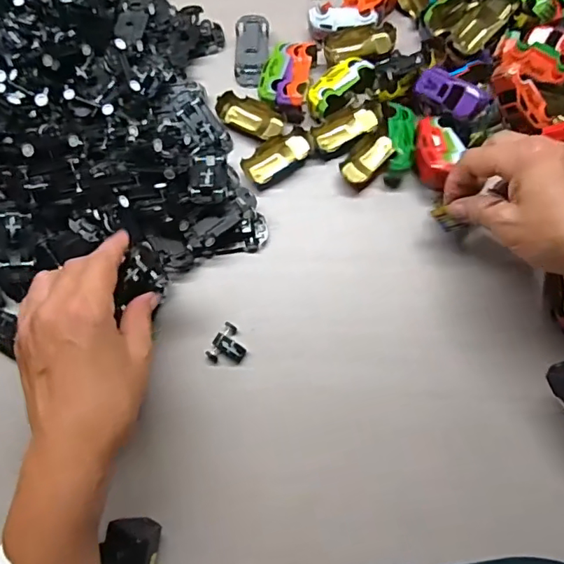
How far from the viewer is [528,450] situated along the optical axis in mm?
370

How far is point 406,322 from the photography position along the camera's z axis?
0.414 m

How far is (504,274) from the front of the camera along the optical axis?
40.5 cm

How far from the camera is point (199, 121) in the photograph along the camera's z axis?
1.428 ft

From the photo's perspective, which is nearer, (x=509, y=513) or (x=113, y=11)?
(x=509, y=513)

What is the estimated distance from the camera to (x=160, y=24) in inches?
18.19

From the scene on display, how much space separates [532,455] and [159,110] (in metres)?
0.421

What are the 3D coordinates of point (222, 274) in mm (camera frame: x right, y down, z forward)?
(-50, -6, 413)

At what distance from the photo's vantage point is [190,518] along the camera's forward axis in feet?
1.201

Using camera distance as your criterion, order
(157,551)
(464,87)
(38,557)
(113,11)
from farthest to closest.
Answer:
(113,11) → (464,87) → (157,551) → (38,557)

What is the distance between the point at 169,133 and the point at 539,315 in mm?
338

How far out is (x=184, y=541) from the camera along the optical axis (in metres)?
0.359

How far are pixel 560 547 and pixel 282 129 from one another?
15.22 inches

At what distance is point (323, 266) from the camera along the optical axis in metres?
0.423

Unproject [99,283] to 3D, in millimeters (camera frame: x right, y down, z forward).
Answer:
(-111, 1, 300)

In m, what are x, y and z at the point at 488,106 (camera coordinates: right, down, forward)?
(0.162, -0.138, 0.387)

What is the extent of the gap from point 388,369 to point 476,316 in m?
0.084

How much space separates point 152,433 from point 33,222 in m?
0.196

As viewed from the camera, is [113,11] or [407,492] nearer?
[407,492]

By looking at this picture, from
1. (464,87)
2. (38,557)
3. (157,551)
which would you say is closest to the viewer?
(38,557)

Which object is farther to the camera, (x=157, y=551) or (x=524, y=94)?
(x=524, y=94)

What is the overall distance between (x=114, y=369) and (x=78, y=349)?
2.4cm

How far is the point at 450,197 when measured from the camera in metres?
0.365
